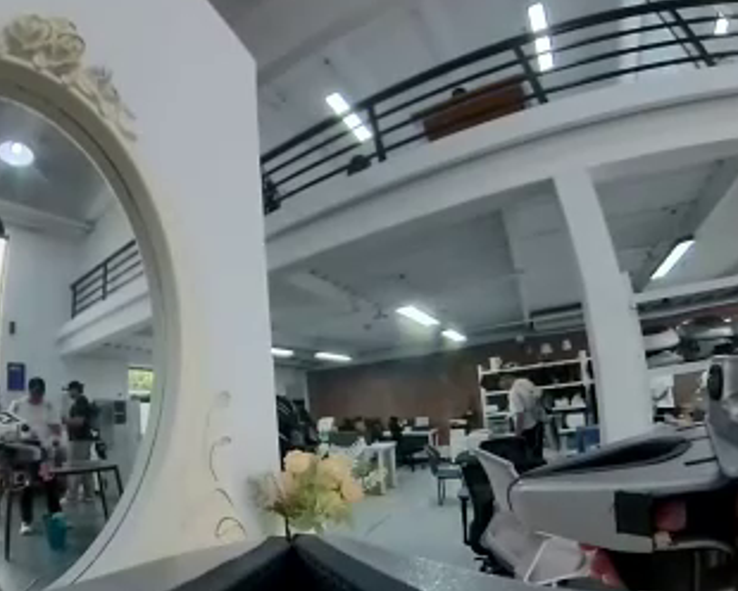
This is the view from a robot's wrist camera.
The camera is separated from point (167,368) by 0.375 m.
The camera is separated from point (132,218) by 0.387 m.
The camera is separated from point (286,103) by 4.150 m.
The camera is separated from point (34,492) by 0.205 m.
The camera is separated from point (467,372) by 5.026 m.
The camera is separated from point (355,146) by 3.107 m.
